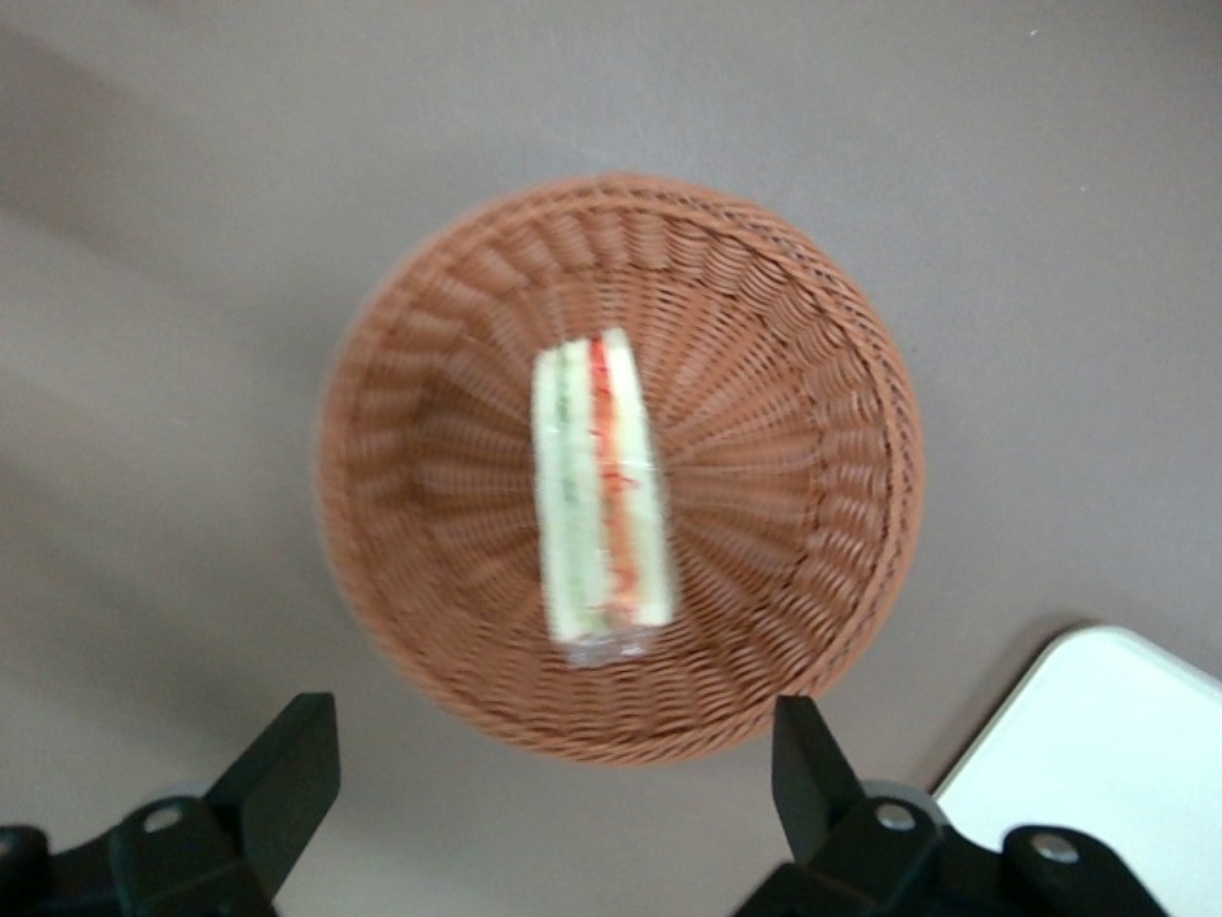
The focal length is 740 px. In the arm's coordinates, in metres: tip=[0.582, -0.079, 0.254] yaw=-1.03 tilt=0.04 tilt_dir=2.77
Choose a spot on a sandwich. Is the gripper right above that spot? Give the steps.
Sandwich: at (602, 491)
Spot straight below the gripper: (595, 529)
Offset right in the picture ~ 0.002 m
Offset up in the picture ~ 0.014 m
Picture right, in the arm's axes = (cos(yaw), sin(yaw)) = (cos(-1.03), sin(-1.03)) = (0.515, -0.857)
Picture up, in the arm's axes = (-sin(yaw), cos(yaw)) = (0.857, 0.515)
Move = offset right * picture right + offset up * picture up = 0.002 * (0.515, -0.857) + 0.014 * (0.857, 0.515) = (0.013, 0.005) m
Goal = tip + move = (0.582, -0.079) + (0.013, 0.005) = (0.595, -0.074) m
Length of the move = sqrt(0.013**2 + 0.005**2) = 0.014 m
Lined up (within 0.02 m)? 0.014 < 0.02, so yes
